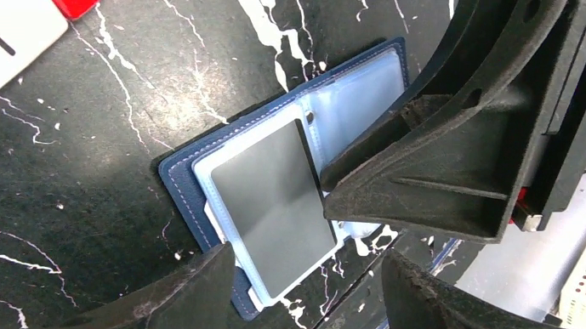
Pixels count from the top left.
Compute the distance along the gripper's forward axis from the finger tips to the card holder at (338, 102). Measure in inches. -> The card holder at (338, 102): 3.3 in.
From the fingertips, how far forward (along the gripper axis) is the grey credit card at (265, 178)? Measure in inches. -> It's 1.7 in.
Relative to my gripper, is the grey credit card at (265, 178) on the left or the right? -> Left, no doubt.
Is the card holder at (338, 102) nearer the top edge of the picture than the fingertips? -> Yes.
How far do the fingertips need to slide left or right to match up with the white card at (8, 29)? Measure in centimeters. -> My estimate is 6.8 cm left.
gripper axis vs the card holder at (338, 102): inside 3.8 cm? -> yes
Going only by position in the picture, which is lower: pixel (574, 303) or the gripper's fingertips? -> In the picture, pixel (574, 303) appears lower than the gripper's fingertips.
